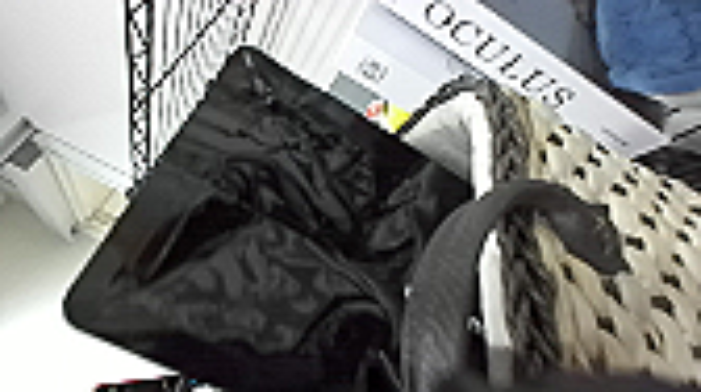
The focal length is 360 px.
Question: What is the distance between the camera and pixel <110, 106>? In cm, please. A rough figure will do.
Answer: 111 cm.

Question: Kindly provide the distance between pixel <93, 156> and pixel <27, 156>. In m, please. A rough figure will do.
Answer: 0.31 m.

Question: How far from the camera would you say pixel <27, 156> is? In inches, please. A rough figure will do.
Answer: 58 in.

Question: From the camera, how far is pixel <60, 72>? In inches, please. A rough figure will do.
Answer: 41 in.

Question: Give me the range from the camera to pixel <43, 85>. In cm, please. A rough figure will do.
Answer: 113 cm.

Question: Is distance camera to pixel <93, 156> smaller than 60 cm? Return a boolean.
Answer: False

